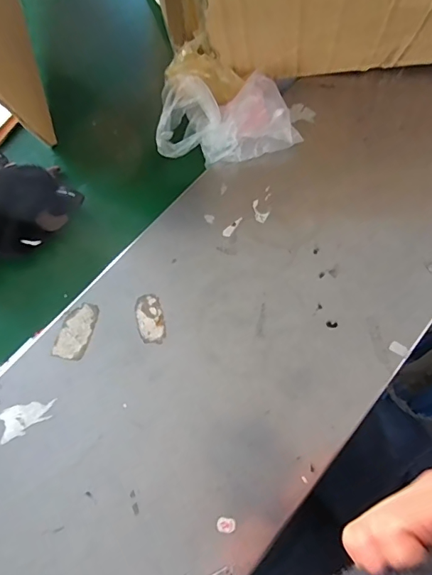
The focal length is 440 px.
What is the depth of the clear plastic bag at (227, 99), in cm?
40.4
